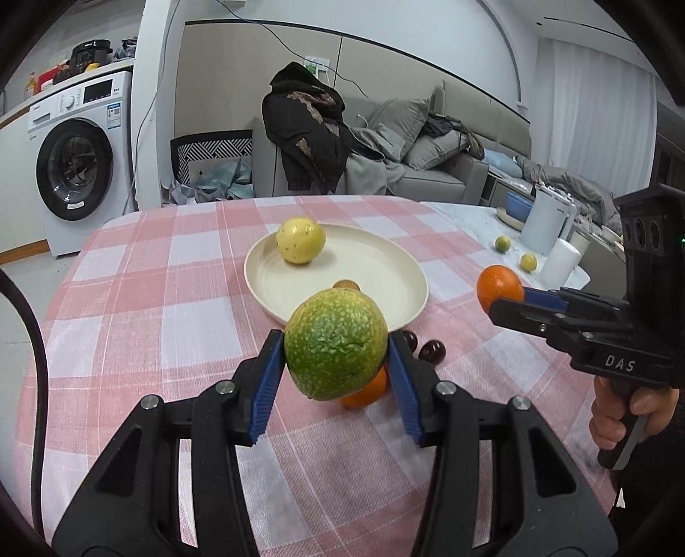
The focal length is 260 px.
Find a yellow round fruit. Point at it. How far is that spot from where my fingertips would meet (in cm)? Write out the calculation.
Where the fingertips would meet: at (335, 337), depth ≈ 13.1 cm
Yellow round fruit: at (300, 238), depth ≈ 28.6 cm
Forward = object depth - fingertip depth = 28.6 - 13.1 = 15.5 cm
Right of the fingertips ≈ -3.8 cm
Down from the fingertips ≈ -6.8 cm
Distance = √(forward² + right² + down²) = √(15.5² + (-3.8)² + (-6.8)²) = 17.3 cm
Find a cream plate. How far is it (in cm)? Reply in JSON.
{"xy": [386, 273], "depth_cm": 32.3}
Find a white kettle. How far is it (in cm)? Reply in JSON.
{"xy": [552, 213], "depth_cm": 66.4}
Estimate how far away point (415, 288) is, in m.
0.287
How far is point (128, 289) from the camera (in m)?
0.234
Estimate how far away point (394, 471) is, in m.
0.138
